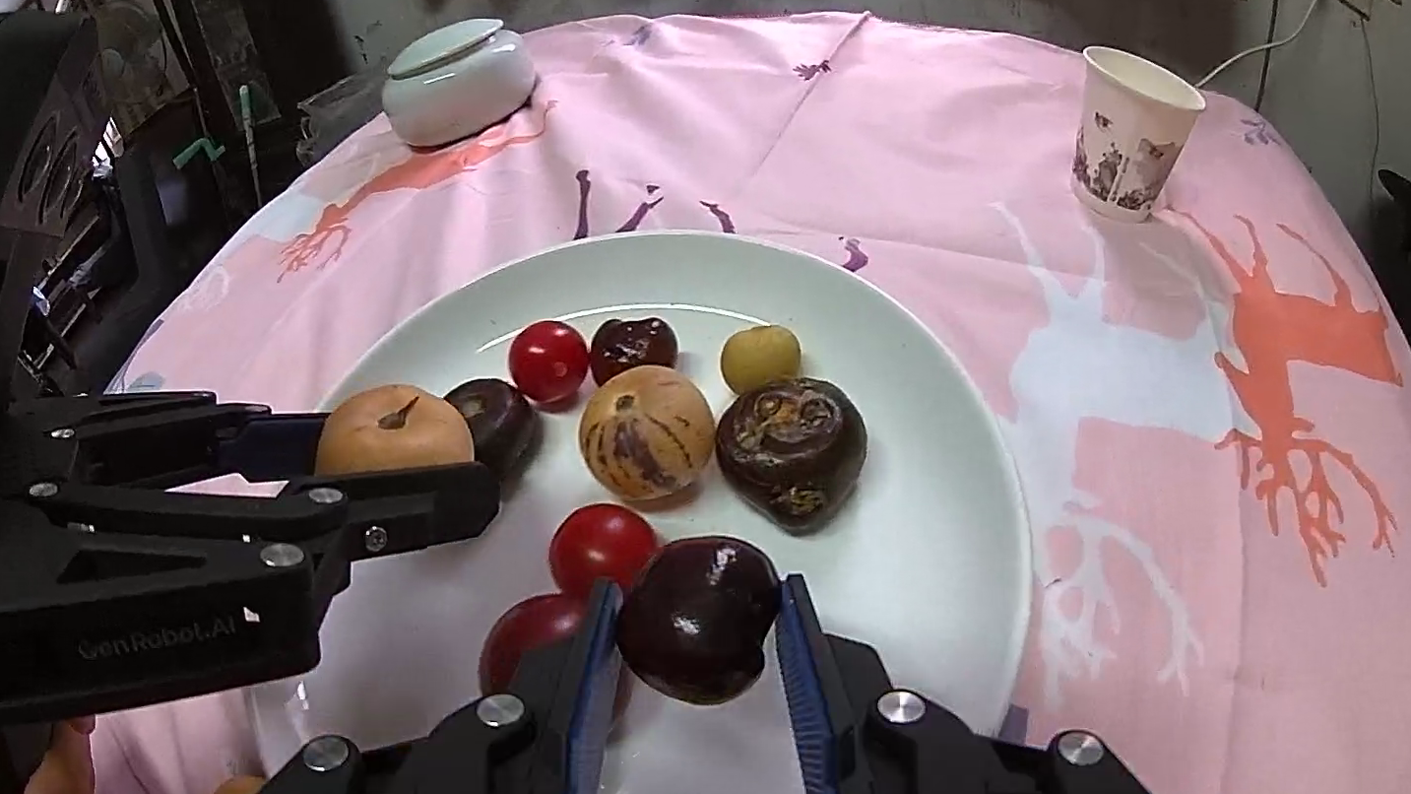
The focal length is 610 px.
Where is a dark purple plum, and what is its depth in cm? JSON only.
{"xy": [699, 622], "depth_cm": 10.2}
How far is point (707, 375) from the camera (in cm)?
22.1
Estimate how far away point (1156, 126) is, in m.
0.203
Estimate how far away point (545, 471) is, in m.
0.211
